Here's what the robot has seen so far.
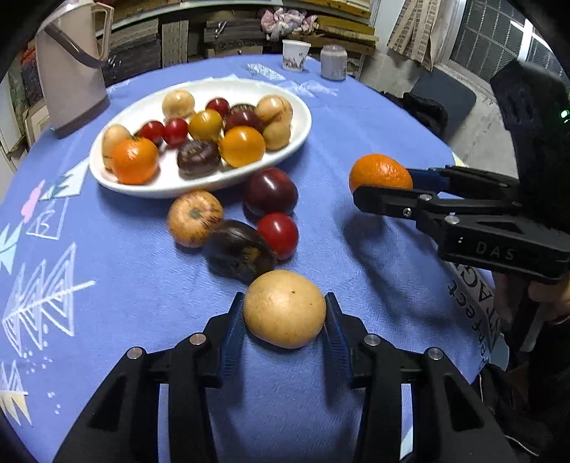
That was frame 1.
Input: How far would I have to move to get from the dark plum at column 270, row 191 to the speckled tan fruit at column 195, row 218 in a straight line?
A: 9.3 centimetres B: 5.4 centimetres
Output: B
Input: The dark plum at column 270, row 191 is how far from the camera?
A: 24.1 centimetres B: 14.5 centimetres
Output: B
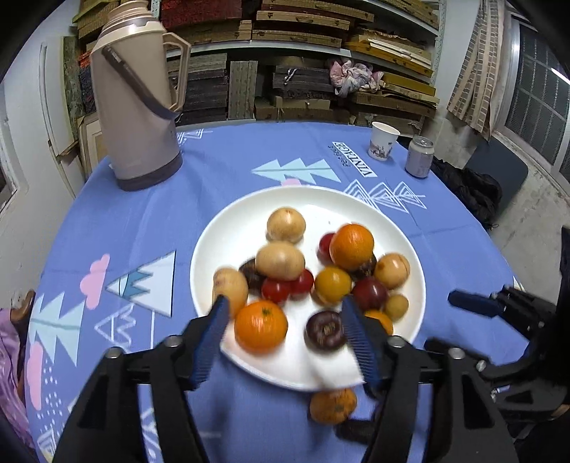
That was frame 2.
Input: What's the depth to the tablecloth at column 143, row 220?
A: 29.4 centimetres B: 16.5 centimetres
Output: A
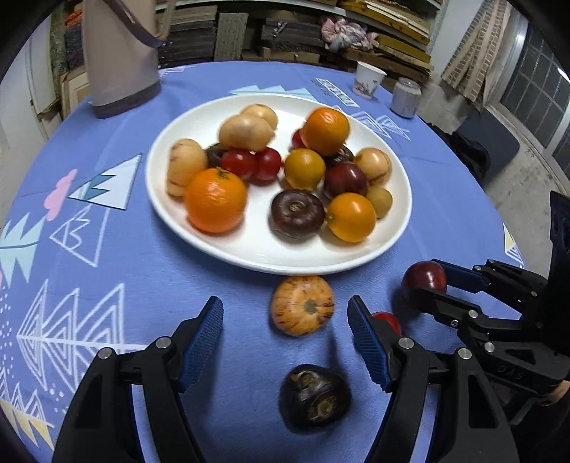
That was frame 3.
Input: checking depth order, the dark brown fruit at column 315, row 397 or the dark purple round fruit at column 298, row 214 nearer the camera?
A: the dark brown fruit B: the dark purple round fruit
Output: A
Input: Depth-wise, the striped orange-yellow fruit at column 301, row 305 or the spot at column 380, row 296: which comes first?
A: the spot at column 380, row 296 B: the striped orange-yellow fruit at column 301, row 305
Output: B
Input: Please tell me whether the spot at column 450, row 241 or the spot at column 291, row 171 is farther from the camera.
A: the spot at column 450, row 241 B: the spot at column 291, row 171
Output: A
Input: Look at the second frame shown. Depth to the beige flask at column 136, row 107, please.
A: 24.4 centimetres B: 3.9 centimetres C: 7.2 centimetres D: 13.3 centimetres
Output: A
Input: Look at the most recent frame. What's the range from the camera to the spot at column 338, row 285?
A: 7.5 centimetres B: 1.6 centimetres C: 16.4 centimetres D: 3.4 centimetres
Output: C
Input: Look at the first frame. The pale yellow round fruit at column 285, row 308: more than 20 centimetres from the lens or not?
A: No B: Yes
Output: A
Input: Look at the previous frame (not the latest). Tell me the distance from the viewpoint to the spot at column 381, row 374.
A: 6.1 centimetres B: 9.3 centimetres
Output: A
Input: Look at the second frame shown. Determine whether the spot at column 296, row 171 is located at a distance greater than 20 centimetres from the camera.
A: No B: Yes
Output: B
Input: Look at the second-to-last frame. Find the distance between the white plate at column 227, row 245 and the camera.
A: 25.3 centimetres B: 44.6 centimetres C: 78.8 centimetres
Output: A
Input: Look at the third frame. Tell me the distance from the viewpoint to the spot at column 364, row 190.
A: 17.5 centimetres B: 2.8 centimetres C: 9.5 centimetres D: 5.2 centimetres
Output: A
